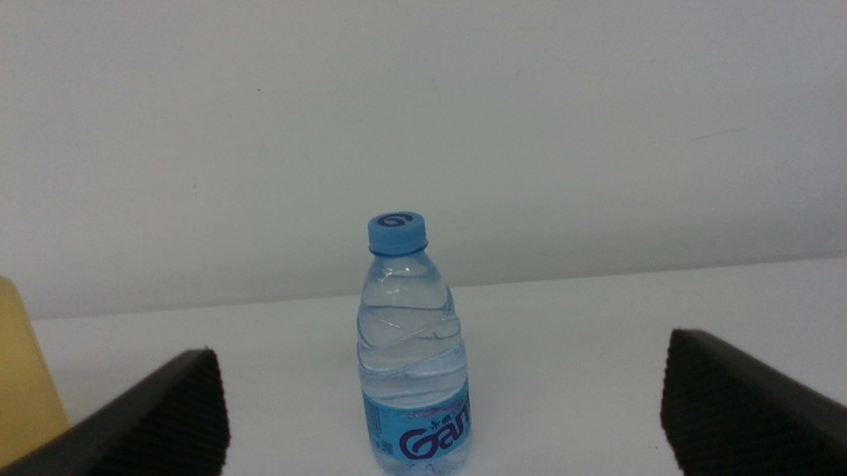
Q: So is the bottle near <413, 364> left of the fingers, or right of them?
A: left
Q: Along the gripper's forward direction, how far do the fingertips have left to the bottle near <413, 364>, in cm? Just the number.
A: 17.9
